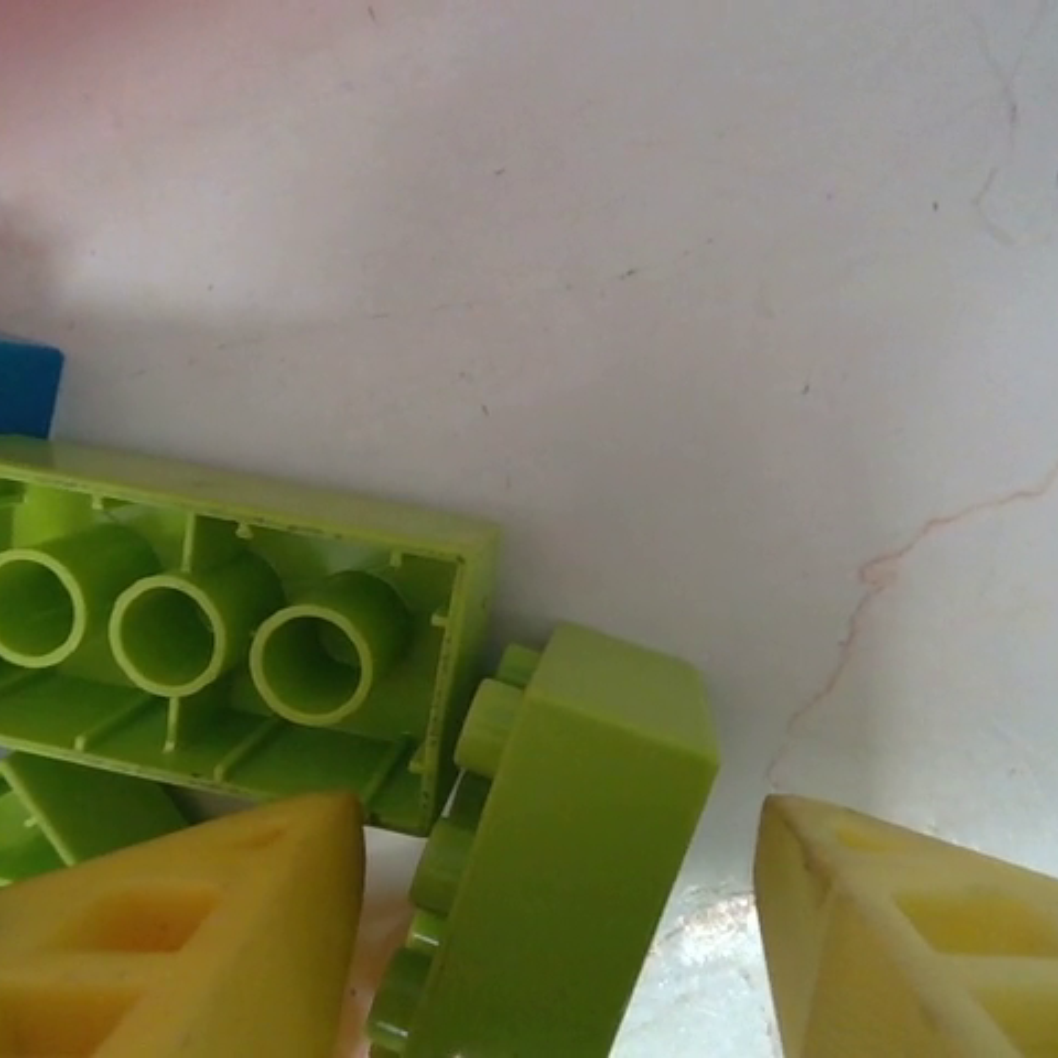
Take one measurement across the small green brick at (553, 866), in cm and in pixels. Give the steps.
Physical size ~ 2.5 cm
Edge pixels: (437, 828), (663, 902)
Apparent size = sqrt((663 - 437)**2 + (902 - 828)**2) = 238 px
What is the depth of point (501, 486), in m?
0.110
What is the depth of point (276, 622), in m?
0.097
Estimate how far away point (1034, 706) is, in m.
0.106
